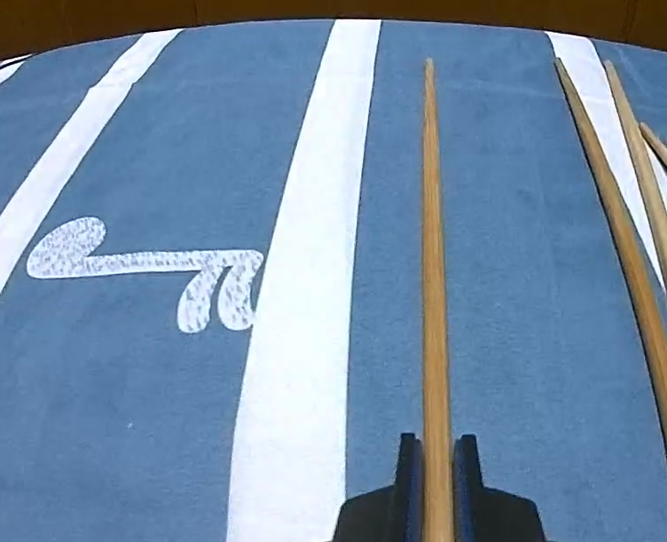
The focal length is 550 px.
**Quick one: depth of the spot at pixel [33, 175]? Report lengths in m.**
Its depth is about 0.230m.

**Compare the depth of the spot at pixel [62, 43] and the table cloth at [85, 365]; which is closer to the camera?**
I'd say the table cloth at [85, 365].

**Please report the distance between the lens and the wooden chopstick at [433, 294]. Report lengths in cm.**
Maybe 16.0cm.

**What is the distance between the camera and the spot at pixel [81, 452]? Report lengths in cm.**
13.3cm or so.

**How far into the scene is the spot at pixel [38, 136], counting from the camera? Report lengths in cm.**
About 25.7cm.

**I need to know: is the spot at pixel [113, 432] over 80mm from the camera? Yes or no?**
yes

